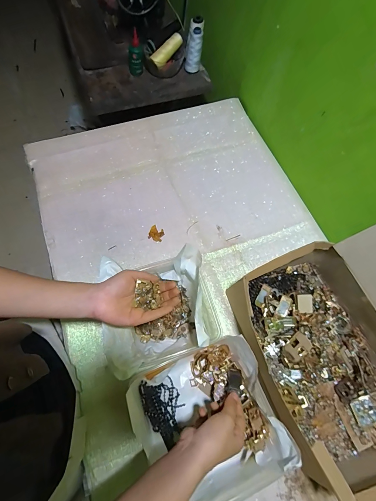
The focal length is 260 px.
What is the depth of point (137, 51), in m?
0.740
